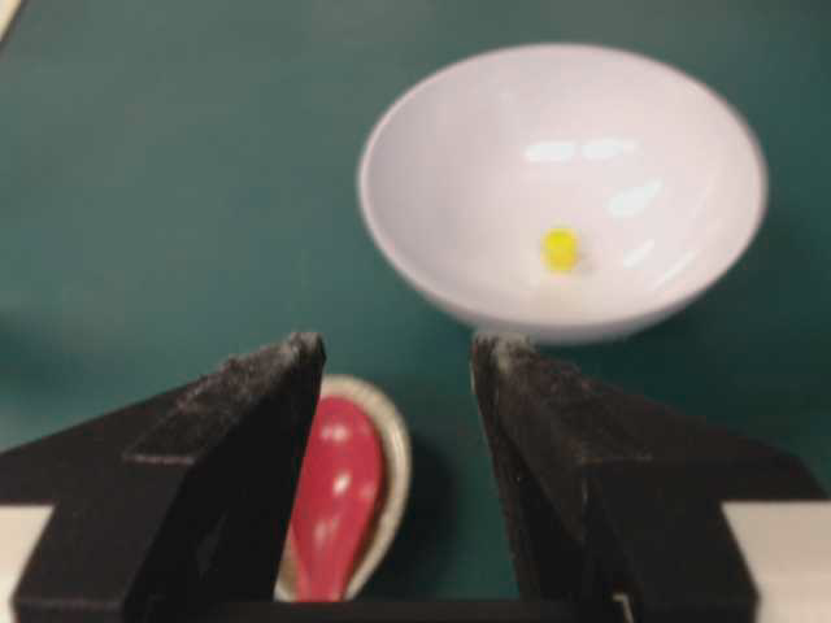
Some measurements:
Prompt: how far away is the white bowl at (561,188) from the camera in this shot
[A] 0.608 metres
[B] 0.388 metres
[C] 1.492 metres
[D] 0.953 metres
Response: B

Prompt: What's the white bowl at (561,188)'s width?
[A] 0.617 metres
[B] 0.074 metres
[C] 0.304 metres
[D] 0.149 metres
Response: D

